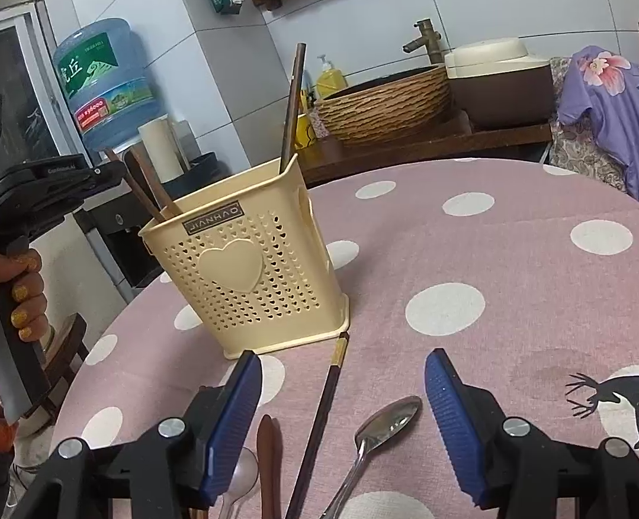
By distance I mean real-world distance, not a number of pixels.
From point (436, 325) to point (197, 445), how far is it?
254 millimetres

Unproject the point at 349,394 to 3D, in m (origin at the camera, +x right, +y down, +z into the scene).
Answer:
(0.022, 0.102, 0.262)

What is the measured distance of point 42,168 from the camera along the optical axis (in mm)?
179

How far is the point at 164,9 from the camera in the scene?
32.10 inches

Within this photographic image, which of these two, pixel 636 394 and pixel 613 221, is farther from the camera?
pixel 613 221

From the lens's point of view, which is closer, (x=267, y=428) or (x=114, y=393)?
(x=267, y=428)

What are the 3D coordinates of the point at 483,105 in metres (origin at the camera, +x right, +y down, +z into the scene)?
(0.332, -0.321, 0.646)

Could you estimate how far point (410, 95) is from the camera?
0.76 m

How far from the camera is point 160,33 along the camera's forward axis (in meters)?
0.87

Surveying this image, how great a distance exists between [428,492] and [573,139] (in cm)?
75.0

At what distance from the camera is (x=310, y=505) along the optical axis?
193 mm

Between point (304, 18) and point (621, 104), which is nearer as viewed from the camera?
point (621, 104)

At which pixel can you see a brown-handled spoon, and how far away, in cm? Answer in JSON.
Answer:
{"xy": [267, 474], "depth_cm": 21.5}

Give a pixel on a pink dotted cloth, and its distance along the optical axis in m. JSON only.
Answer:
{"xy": [520, 266], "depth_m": 0.307}

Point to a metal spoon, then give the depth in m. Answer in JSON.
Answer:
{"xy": [388, 422], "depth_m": 0.215}

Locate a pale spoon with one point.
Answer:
(235, 486)

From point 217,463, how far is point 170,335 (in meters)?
0.41

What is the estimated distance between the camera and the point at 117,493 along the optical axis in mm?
58

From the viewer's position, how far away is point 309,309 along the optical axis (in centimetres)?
31.5

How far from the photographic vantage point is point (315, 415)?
25.7 cm

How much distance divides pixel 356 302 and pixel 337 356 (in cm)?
7.6

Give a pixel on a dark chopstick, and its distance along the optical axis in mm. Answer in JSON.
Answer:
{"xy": [312, 449], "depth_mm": 225}
